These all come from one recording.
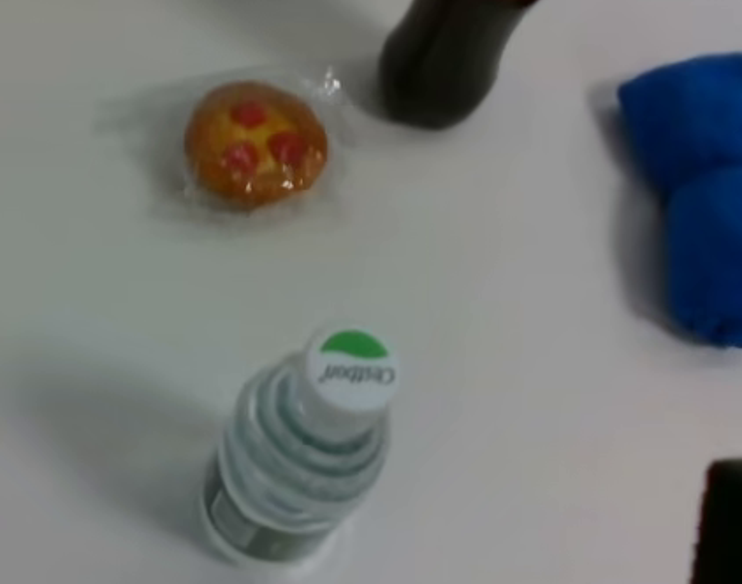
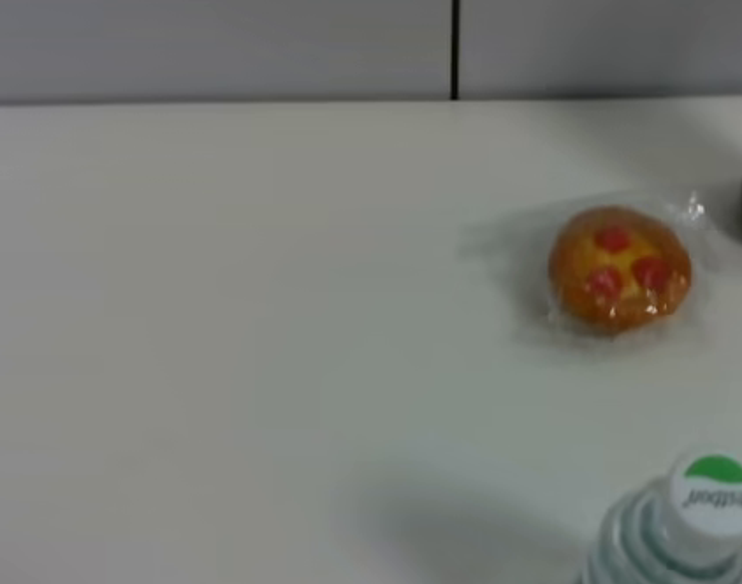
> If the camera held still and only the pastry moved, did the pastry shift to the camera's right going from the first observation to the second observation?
Yes.
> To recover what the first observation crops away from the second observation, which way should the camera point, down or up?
Up.
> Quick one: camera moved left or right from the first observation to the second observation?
Left.
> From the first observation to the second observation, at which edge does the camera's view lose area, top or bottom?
Bottom.
